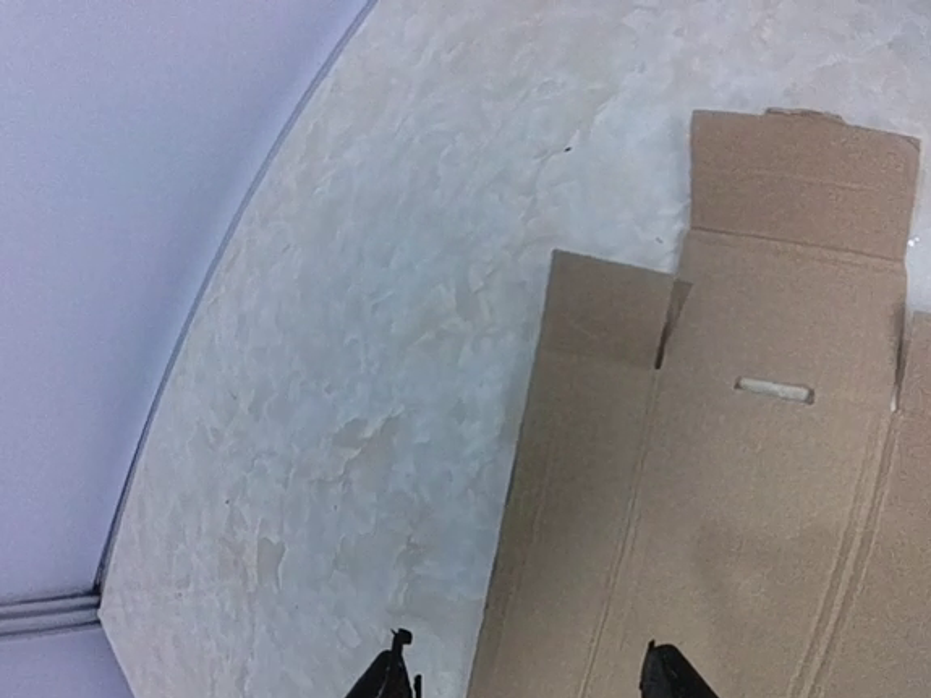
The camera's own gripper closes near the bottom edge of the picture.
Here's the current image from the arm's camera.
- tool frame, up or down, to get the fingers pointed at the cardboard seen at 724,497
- down
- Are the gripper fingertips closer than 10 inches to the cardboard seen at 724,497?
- yes
